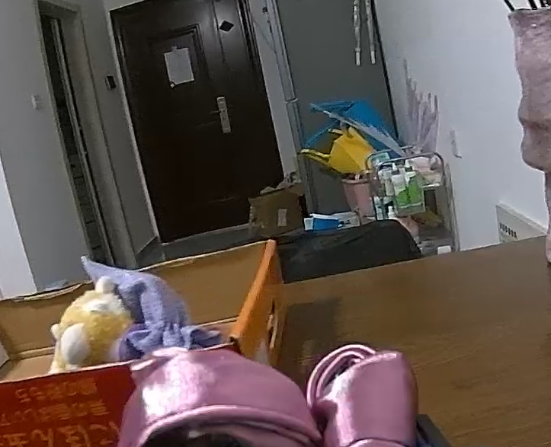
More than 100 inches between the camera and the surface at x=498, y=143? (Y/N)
N

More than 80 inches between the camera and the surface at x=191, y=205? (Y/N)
Y

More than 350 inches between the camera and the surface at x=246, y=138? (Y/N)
N

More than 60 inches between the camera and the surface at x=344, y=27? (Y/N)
Y

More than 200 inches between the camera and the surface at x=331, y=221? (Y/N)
N

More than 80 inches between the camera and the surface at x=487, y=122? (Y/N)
N

